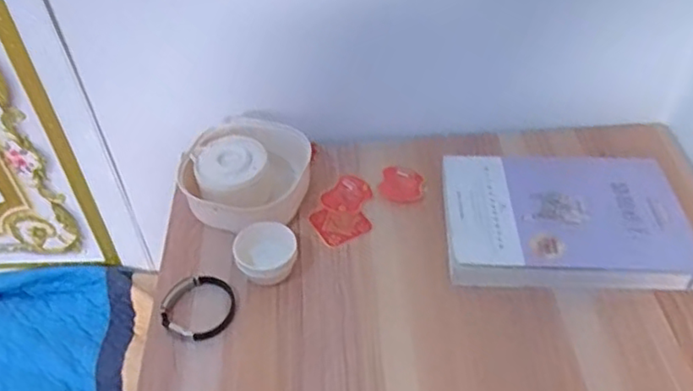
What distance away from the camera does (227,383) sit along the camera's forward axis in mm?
551

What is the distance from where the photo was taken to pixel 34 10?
65.5 cm

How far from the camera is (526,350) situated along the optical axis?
56.1 centimetres

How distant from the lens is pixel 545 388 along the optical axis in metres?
0.54

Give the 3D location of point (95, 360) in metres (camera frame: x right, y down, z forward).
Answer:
(-0.354, 0.231, 0.877)

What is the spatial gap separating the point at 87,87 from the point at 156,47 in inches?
3.81

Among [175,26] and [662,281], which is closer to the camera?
[662,281]

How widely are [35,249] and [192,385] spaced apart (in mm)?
507

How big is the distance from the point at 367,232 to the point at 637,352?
0.923 ft

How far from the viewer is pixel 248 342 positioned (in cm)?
57.9

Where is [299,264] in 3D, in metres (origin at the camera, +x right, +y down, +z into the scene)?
(-0.048, 0.071, 0.640)

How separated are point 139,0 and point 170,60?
9.2cm

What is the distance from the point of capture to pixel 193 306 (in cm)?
60.9

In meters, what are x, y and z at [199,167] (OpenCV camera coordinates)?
(-0.158, -0.029, 0.669)

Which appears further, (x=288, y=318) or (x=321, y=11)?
(x=321, y=11)

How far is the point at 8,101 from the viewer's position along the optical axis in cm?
73.8

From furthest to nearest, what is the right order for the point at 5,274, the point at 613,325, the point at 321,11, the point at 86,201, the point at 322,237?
the point at 5,274 → the point at 86,201 → the point at 321,11 → the point at 322,237 → the point at 613,325

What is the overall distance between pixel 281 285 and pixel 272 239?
1.93 inches

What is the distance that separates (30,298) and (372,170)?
57.7 centimetres

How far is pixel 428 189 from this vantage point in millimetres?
705

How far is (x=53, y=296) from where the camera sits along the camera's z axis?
0.94 metres

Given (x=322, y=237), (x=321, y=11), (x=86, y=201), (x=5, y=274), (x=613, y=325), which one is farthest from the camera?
(x=5, y=274)

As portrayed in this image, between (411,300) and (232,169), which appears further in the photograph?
(232,169)
